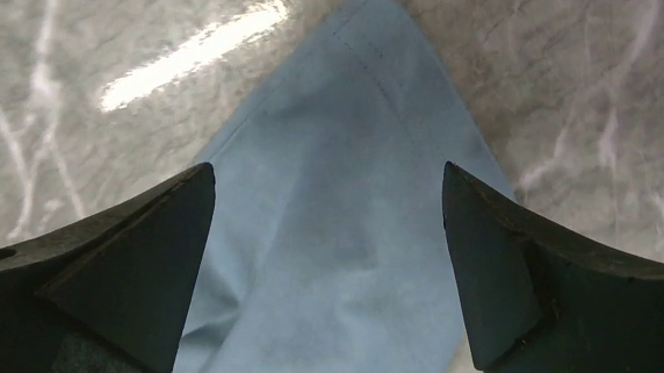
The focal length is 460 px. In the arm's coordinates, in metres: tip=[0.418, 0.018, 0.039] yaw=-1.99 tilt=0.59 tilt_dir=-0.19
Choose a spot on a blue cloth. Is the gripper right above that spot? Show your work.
Blue cloth: pixel (326, 299)
Spot straight below the gripper: (340, 147)
Error right in the picture: about -0.007 m
Error up in the picture: about -0.071 m
Picture right, in the arm's axes = (cos(yaw), sin(yaw)) = (cos(-1.99), sin(-1.99)) = (-0.407, -0.913)
Picture up, in the arm's axes = (-sin(yaw), cos(yaw)) = (0.913, -0.407)
Move = error right * picture right + error up * picture up = -0.007 * (-0.407, -0.913) + (-0.071) * (0.913, -0.407) = (-0.062, 0.035) m
New position = tip + move = (0.418, 0.018) + (-0.062, 0.035) = (0.356, 0.053) m
Distance to move = sqrt((-0.062)^2 + 0.035^2) = 0.071 m
Lined up (within 0.02 m)? 0.071 >= 0.02, so no
